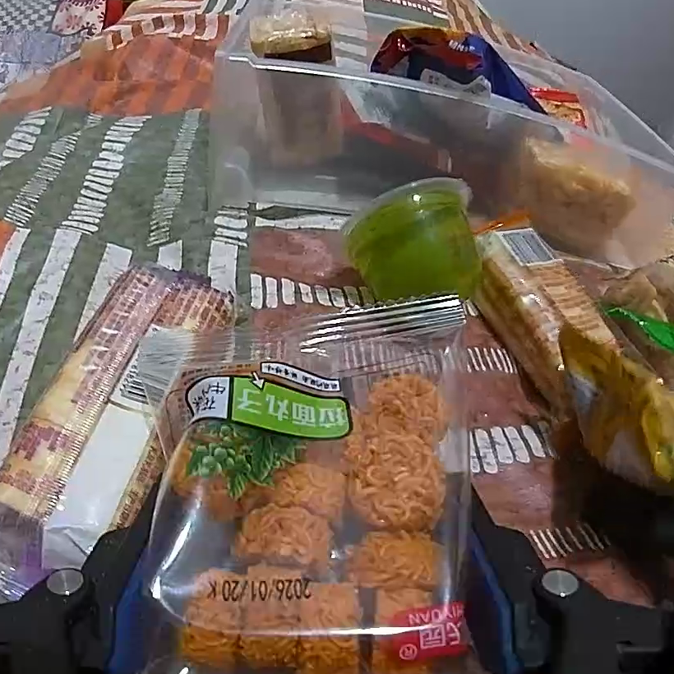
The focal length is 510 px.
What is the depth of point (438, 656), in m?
0.08
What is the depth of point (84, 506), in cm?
11.1
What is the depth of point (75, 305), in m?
0.17
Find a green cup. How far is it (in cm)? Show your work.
Location: (412, 242)
Edges: (347, 252), (472, 234)
Apparent size = sqrt((472 - 347)^2 + (252 - 234)^2) = 126 px
Physical size ≈ 4.6 cm
Distance = focal length * physical size / apparent size = 510 * 4.6 / 126 = 18.6 cm
